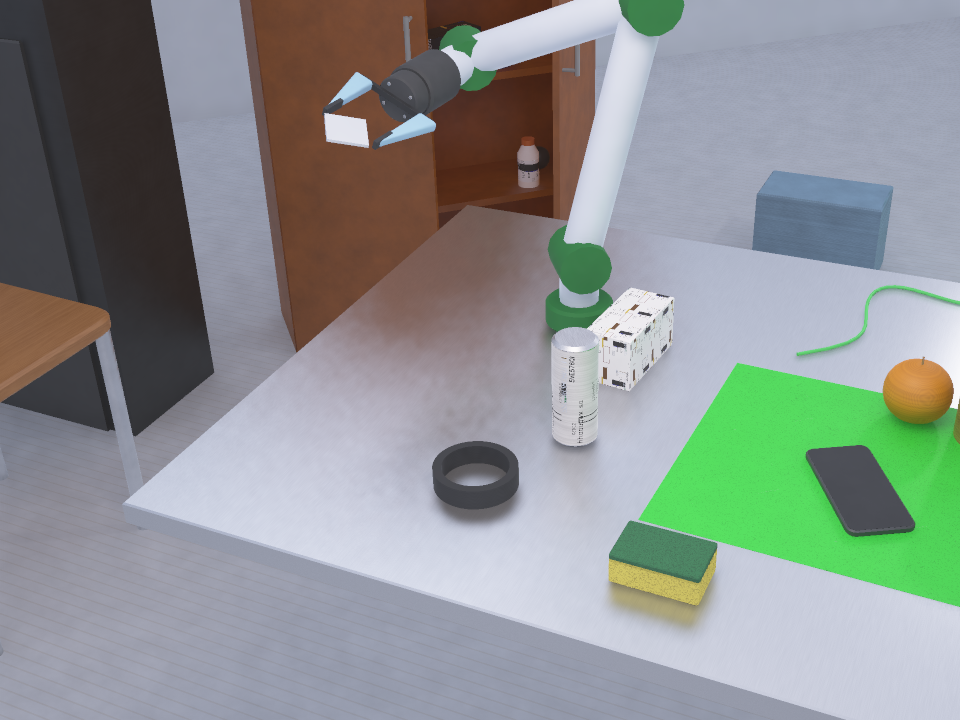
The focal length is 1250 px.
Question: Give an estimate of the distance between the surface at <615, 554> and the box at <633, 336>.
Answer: About 0.37 metres apart.

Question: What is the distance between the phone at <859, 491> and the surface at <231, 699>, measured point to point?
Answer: Estimated: 1.12 metres.

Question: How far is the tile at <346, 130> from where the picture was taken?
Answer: Somewhere near 1.50 metres.

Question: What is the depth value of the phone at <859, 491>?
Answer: The depth is 1.34 metres.

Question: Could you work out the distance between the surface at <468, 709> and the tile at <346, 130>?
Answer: About 0.96 metres, straight-line.

